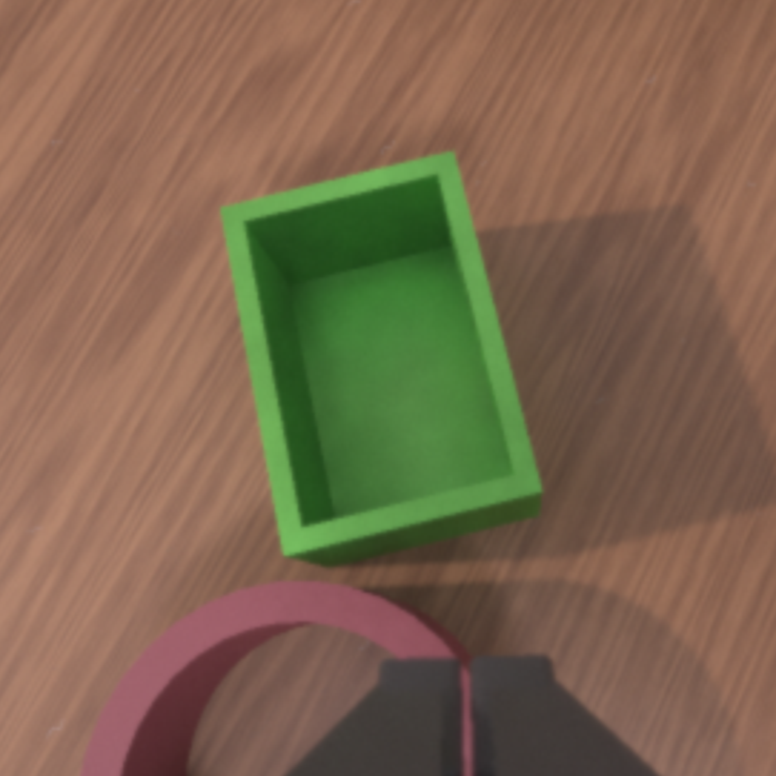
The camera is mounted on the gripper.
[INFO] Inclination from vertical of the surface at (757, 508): 90°
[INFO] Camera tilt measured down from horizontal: 75°
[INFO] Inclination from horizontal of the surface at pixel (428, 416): 0°
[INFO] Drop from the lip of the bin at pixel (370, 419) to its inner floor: 5 cm
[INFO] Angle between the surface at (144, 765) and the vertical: 0°
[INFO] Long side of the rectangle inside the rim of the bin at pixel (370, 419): 8 cm
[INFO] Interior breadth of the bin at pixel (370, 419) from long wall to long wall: 5 cm
